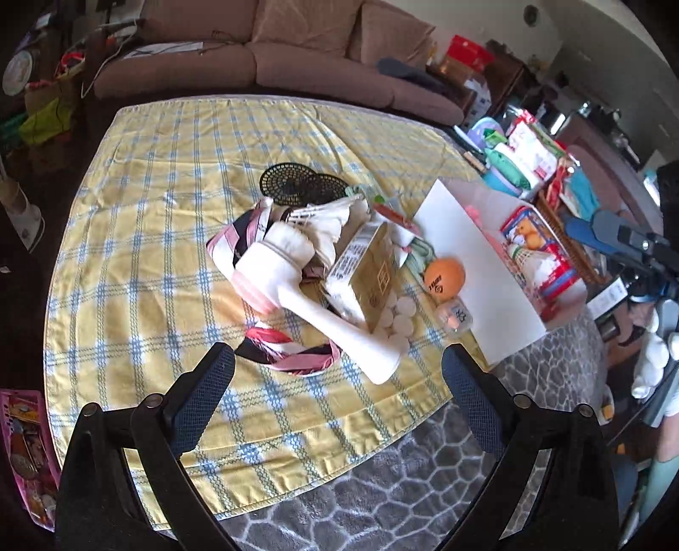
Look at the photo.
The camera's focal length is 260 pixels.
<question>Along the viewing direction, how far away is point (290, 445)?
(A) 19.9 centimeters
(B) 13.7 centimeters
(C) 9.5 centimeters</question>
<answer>(B)</answer>
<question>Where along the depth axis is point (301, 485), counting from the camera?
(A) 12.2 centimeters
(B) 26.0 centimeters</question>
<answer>(A)</answer>
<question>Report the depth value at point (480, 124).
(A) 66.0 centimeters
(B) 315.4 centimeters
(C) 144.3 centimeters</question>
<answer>(A)</answer>
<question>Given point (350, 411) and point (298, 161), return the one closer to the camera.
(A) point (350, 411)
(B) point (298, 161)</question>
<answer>(A)</answer>
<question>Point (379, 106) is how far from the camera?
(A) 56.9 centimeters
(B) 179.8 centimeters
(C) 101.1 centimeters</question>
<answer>(C)</answer>
